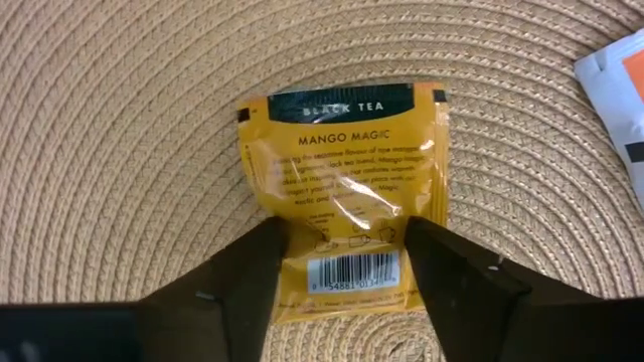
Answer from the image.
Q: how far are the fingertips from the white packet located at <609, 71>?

About 3.4in straight-line.

